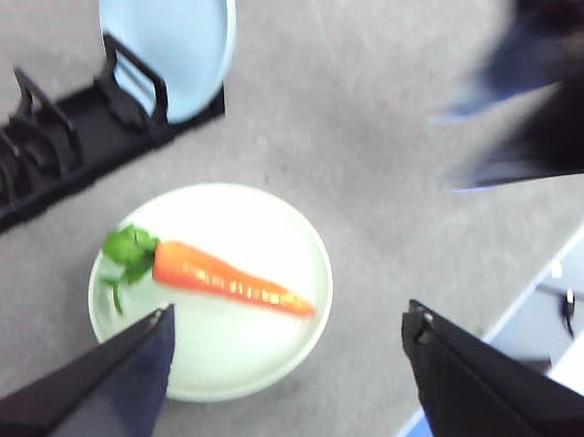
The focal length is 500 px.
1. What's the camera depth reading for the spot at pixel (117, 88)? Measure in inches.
approx. 22.3 in
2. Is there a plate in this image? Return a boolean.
true
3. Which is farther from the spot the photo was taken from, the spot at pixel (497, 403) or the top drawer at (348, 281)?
top drawer not visible
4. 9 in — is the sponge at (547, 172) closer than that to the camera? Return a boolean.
not visible
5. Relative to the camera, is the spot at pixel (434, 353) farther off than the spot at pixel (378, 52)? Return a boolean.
false
